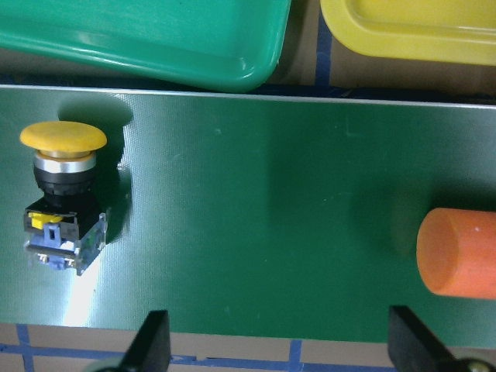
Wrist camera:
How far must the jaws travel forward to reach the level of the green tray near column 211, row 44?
0.10 metres
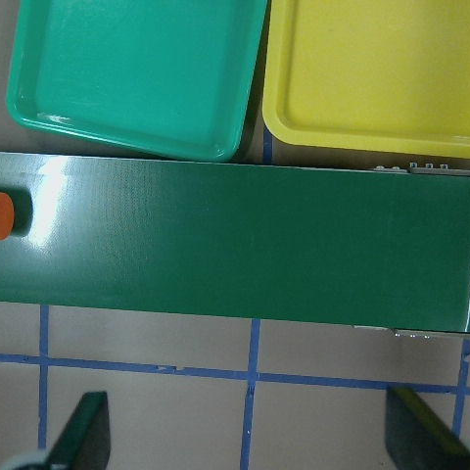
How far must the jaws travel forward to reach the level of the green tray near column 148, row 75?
0.36 metres
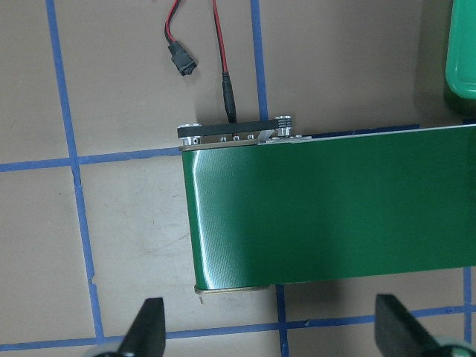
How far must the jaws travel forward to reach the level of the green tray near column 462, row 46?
0.27 metres
